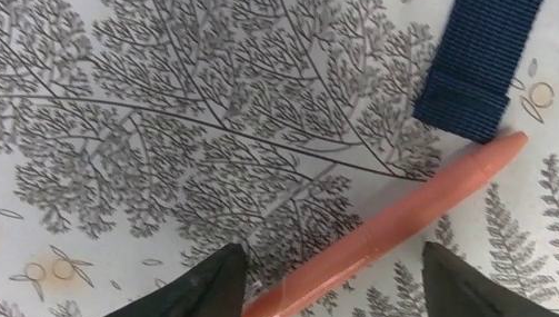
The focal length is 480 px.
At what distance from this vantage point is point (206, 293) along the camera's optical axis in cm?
10.5

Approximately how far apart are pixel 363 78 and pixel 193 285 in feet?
0.25

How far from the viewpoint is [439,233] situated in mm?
145

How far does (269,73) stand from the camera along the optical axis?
14.5 cm

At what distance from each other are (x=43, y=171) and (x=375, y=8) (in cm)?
11.0

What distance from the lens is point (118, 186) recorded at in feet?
0.50

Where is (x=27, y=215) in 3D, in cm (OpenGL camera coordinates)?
(-7.7, -1.8, -15.6)

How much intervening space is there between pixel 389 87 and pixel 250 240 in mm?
63

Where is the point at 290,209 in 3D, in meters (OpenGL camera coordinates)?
(0.004, -0.016, -0.149)

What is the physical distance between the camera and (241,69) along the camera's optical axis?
0.14 metres

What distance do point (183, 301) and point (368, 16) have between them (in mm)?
93

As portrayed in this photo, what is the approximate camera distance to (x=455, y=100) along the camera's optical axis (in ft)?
0.46

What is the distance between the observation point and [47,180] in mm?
154

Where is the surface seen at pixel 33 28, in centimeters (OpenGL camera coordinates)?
(-6.9, 3.7, -14.9)

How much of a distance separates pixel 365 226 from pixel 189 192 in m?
0.06

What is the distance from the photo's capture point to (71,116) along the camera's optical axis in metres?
0.15

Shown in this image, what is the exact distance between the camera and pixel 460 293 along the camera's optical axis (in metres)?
0.10

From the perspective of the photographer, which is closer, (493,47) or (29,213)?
(493,47)

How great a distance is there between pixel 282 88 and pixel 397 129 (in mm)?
36
